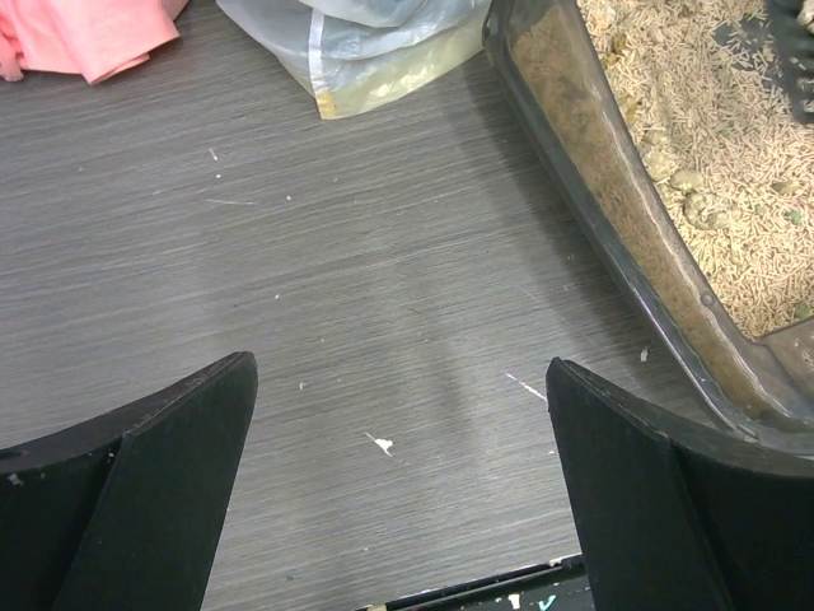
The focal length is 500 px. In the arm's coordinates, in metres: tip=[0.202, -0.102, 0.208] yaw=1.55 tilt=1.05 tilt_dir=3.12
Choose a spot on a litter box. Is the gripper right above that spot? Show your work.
Litter box: at (756, 385)
Spot straight below the gripper: (405, 381)
Offset right in the image: about 0.182 m
Offset up in the image: about -0.004 m
Image right, in the arm's axes = (cos(yaw), sin(yaw)) = (cos(1.55), sin(1.55)) = (0.021, 1.000)
Image up, in the arm's axes = (-sin(yaw), cos(yaw)) = (-1.000, 0.021)
Move = offset right * image right + offset up * image up = 0.182 * (0.021, 1.000) + (-0.004) * (-1.000, 0.021) = (0.008, 0.182) m
New position = tip + move = (0.202, -0.102) + (0.008, 0.182) = (0.210, 0.080) m
Distance to move = sqrt(0.008^2 + 0.182^2) = 0.182 m
Lined up (within 0.02 m)? 0.182 >= 0.02, so no
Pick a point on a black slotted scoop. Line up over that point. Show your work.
Black slotted scoop: at (793, 26)
Spot straight below the gripper: (405, 381)
Offset right in the image: about 0.288 m
Offset up in the image: about 0.263 m
Image right, in the arm's axes = (cos(yaw), sin(yaw)) = (cos(1.55), sin(1.55)) = (0.021, 1.000)
Image up, in the arm's axes = (-sin(yaw), cos(yaw)) = (-1.000, 0.021)
Move = offset right * image right + offset up * image up = 0.288 * (0.021, 1.000) + 0.263 * (-1.000, 0.021) = (-0.257, 0.294) m
New position = tip + move = (0.202, -0.102) + (-0.257, 0.294) = (-0.055, 0.192) m
Distance to move = sqrt((-0.257)^2 + 0.294^2) = 0.390 m
Lined up before the move (within 0.02 m)? 0.390 >= 0.02, so no
